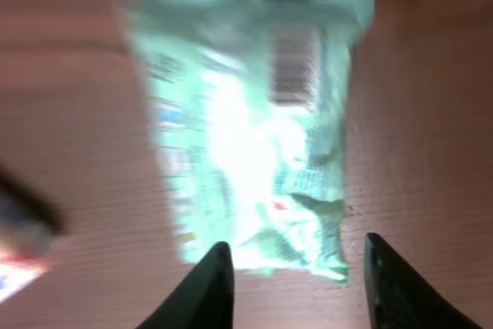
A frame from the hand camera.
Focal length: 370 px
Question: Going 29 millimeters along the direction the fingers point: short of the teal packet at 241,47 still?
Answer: yep

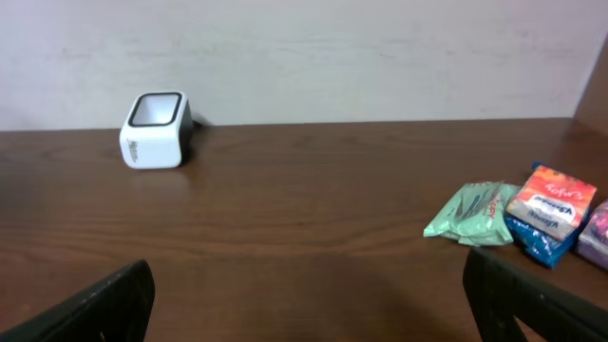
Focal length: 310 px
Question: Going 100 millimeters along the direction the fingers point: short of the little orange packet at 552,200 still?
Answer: yep

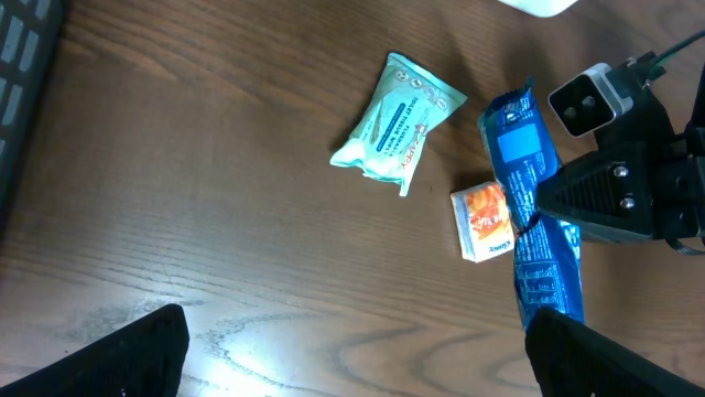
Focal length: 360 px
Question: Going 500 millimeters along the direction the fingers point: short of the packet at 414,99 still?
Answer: nope

